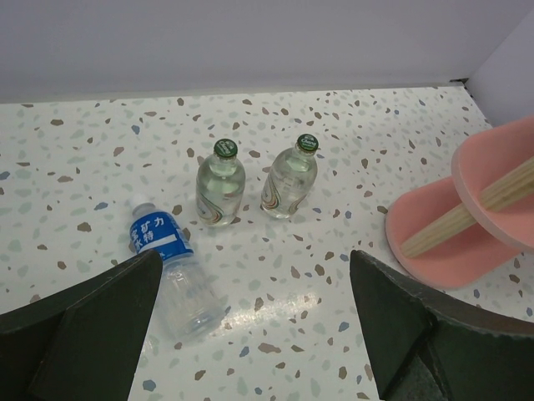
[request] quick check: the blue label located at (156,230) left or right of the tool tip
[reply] The answer is left.
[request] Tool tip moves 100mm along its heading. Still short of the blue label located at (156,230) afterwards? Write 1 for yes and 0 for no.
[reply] 1
